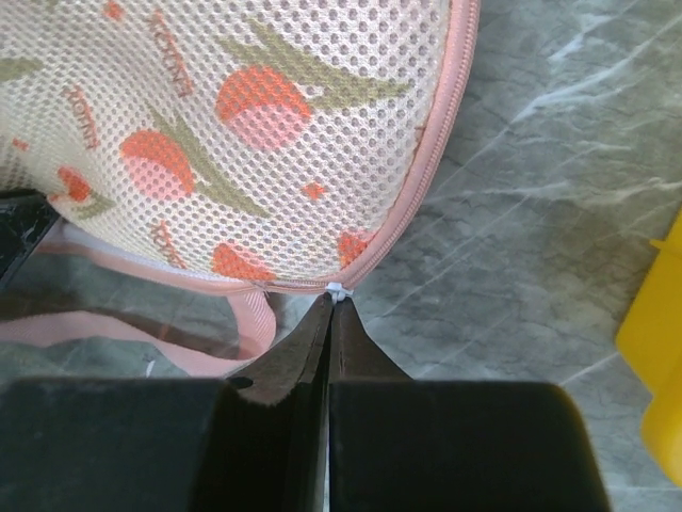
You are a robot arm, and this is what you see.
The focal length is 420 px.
**Question:** If I'm looking through this camera, how far away is point x=664, y=91?
(1) 0.376 meters (2) 0.604 meters (3) 0.234 meters (4) 0.146 meters
**Answer:** 4

**Question:** I'm checking: point x=483, y=148 further than 0.3 meters from the camera?
(1) Yes (2) No
**Answer:** 2

**Question:** Say whether point x=554, y=174 is located less than 0.3 meters from the camera that shot this.
(1) Yes (2) No
**Answer:** 1

**Question:** Range to point x=422, y=233?
(1) 0.087 meters (2) 0.170 meters
**Answer:** 2

**Question:** What depth does the camera see point x=71, y=172 at?
(1) 0.156 meters (2) 0.593 meters (3) 0.304 meters
**Answer:** 1

